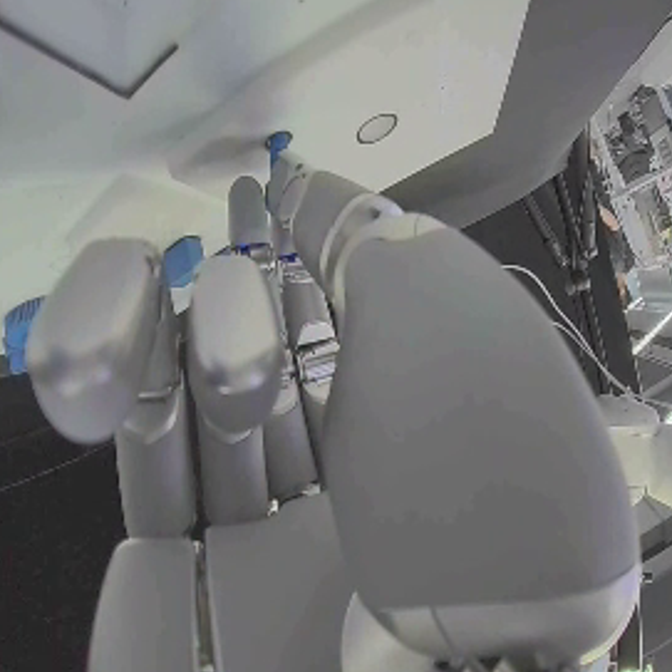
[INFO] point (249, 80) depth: 9.6 cm
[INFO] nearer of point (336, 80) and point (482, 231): Point (336, 80)
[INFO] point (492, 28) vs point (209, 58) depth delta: 2.8 cm
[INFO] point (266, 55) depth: 8.9 cm
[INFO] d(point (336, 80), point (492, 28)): 7.4 cm
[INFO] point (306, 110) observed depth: 12.1 cm
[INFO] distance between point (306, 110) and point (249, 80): 3.1 cm
